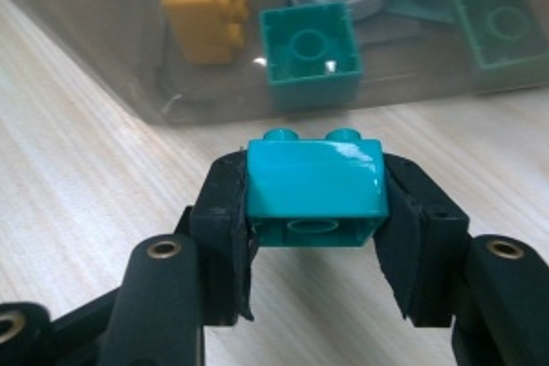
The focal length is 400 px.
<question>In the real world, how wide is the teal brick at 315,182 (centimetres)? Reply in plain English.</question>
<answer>Width-wise, the teal brick at 315,182 comes in at 2.9 cm.</answer>
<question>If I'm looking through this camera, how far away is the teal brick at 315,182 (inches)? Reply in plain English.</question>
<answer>Measured from the camera, the teal brick at 315,182 is 3.3 in away.</answer>
